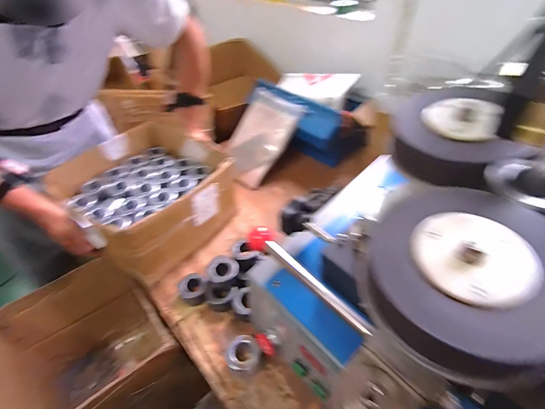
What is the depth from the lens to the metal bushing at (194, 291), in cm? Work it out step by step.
Edge pixels: (192, 273), (192, 306)
Actual size parallel to the image plane ≈ 7.2 cm
Size in pixels = 306 - 273 = 33 px
Focal length ≈ 300 px
Depth = focal length · actual size / size in pixels = 300 · 7.2 / 33 = 65.5 cm
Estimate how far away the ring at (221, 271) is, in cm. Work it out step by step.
Edge pixels: (206, 270), (239, 270)
Actual size parallel to the image plane ≈ 6.9 cm
Size in pixels = 239 - 206 = 33 px
Depth = focal length · actual size / size in pixels = 300 · 6.9 / 33 = 62.7 cm
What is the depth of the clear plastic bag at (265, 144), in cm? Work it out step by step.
Edge pixels: (283, 99), (240, 183)
Actual size parallel to the image plane ≈ 29.9 cm
Size in pixels = √((283 - 240)² + (183 - 99)²) = 94 px
Depth = focal length · actual size / size in pixels = 300 · 29.9 / 94 = 95.4 cm
